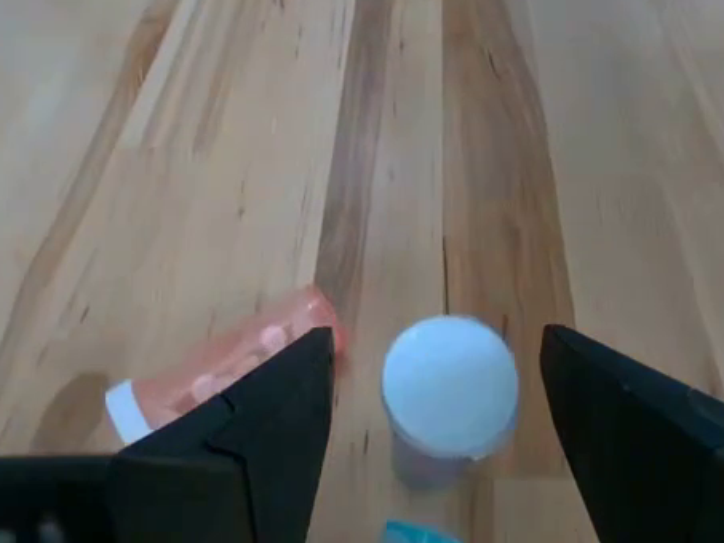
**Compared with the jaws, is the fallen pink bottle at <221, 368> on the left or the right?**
Left.

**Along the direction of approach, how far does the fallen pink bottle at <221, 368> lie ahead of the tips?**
Around 3.8 cm.

